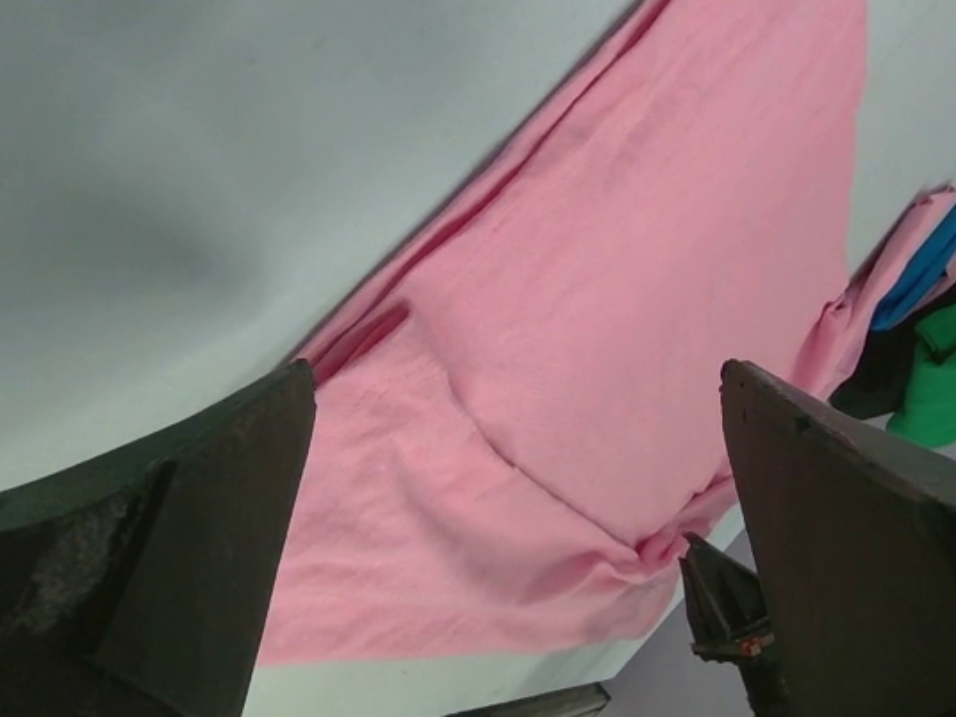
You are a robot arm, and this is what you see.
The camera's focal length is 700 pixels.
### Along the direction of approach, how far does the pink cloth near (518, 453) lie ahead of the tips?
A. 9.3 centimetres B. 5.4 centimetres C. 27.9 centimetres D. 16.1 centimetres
B.

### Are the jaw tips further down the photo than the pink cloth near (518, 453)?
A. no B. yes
A.

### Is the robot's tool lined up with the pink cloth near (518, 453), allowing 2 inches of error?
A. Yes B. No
B.

